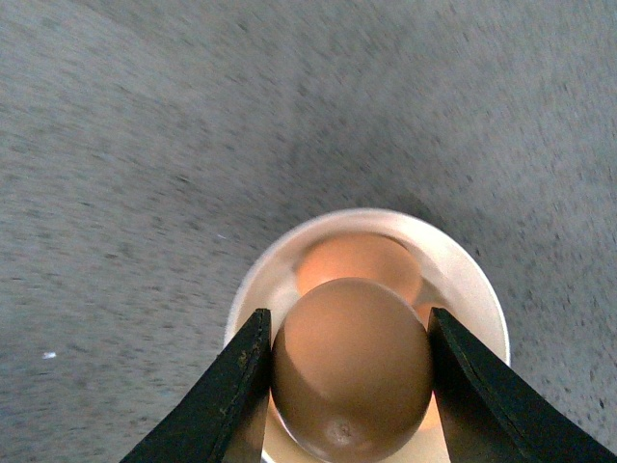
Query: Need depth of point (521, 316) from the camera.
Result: It's roughly 20.5 cm from the lens.
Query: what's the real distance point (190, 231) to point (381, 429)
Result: ~15.1 cm
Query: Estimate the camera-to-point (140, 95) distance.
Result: Roughly 21.3 cm.
